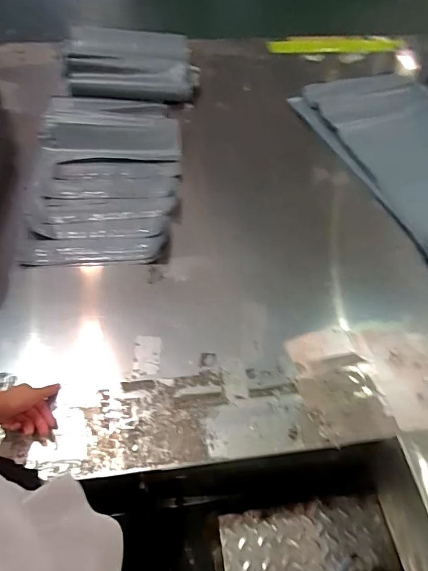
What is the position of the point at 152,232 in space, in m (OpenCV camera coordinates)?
(-0.143, -0.125, 0.929)

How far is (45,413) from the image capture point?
0.672m

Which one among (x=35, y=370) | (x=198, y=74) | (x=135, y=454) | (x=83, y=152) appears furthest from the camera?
(x=198, y=74)

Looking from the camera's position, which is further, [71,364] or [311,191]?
[311,191]

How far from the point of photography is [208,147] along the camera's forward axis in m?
1.111

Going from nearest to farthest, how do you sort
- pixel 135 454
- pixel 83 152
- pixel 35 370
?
pixel 135 454 < pixel 35 370 < pixel 83 152

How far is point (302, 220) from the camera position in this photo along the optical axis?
1.209 metres

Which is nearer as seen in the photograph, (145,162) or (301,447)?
(301,447)

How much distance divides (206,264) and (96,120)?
1.779 ft

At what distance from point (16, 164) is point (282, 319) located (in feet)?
2.806

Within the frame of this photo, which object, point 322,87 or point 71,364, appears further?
point 322,87

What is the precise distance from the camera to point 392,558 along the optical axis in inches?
33.42

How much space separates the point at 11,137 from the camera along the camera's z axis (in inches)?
42.65

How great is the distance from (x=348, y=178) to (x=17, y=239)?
84.6cm

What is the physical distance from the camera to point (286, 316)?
830 millimetres

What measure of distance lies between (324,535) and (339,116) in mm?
1115

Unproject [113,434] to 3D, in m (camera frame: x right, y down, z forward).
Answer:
(-0.171, 0.253, 0.675)

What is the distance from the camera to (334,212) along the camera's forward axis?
1.175 metres

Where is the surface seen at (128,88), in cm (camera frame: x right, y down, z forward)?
(-25.3, -58.7, 118.5)

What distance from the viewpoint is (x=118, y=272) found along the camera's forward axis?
0.859 meters

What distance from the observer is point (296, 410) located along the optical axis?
28.06 inches

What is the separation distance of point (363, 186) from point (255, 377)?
65.9 cm

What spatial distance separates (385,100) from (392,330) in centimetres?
78.3
